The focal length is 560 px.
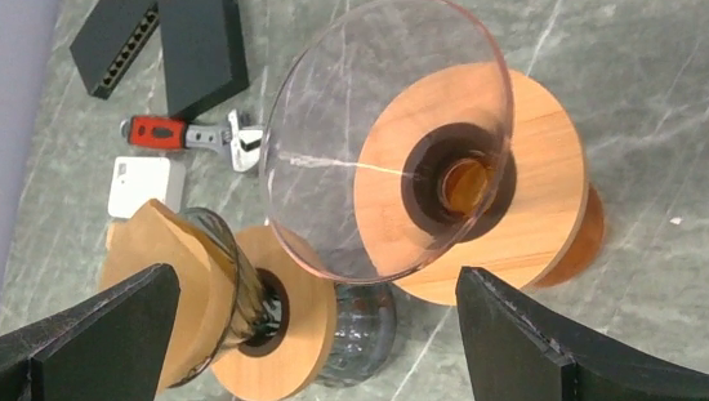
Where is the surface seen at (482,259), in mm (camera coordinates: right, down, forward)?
(60, 28, 265)

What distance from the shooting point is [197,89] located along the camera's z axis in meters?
0.581

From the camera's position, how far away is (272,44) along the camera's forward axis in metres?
0.564

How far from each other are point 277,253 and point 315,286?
4.0 cm

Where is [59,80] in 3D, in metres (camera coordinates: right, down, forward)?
(-0.428, -0.174, 0.798)

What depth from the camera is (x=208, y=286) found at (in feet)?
0.974

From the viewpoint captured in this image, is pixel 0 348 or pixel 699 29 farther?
pixel 699 29

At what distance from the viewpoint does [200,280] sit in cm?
30.0

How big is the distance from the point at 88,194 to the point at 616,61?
2.056 ft

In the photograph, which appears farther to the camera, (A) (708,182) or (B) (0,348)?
(A) (708,182)

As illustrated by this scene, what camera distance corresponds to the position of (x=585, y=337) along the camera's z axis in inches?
3.71

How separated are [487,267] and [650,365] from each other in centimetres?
18.3

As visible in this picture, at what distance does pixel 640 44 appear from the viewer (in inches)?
14.71

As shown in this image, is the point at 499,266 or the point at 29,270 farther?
the point at 29,270

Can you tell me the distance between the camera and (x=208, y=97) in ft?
1.895

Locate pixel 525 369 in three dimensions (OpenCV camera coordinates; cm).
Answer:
(2.9, 2.9, 9.6)

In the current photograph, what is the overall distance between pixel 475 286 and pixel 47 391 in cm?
9.0

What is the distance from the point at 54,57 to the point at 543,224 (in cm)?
80.8

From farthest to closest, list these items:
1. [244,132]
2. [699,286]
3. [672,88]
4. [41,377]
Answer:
1. [244,132]
2. [672,88]
3. [699,286]
4. [41,377]

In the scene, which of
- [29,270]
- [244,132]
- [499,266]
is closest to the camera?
[499,266]

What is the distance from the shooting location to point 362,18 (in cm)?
22.1

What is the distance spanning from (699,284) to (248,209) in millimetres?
380

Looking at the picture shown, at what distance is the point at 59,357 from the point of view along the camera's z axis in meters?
0.086
